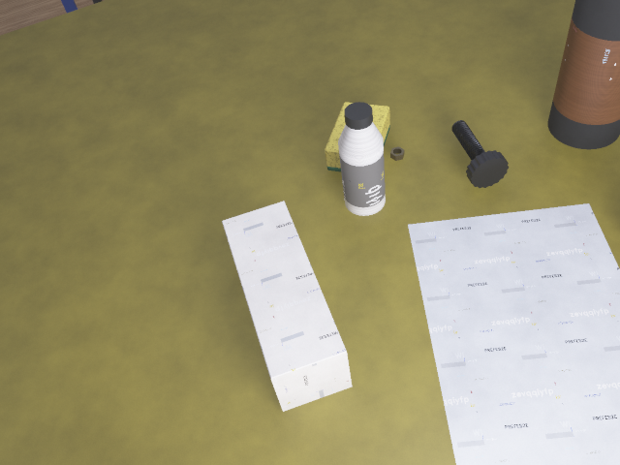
Input: Camera distance of the bottle located at x=361, y=161?
Output: ~674 mm
Input: Which object has the greater depth, the box located at x=287, y=307 or the bolt located at x=482, y=162?
Output: The bolt
Input: Is the point at x=432, y=252 farther from the camera than the point at x=566, y=30, or is it the other way around?
Output: The point at x=566, y=30
Input: I'm wondering how far the bolt located at x=482, y=162 is from the box located at x=287, y=307.
Output: ~299 mm
